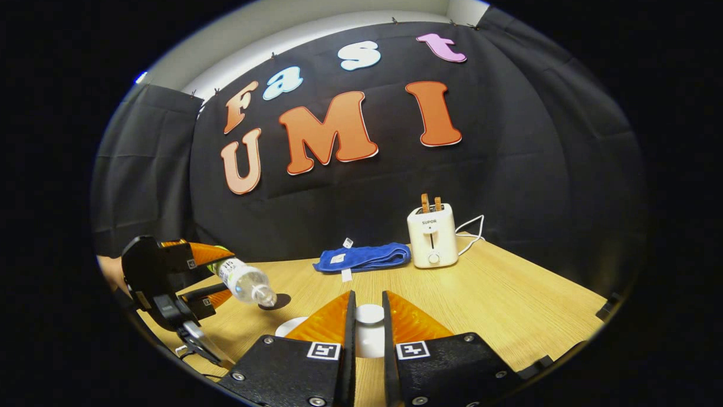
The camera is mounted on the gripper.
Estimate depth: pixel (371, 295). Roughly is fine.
Approximately 34 cm.
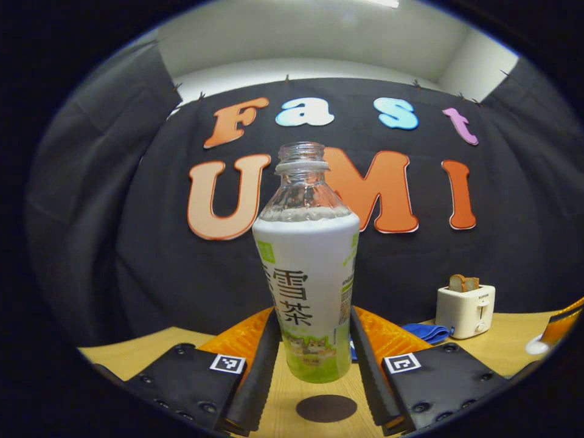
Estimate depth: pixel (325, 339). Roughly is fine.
Approximately 10 cm.
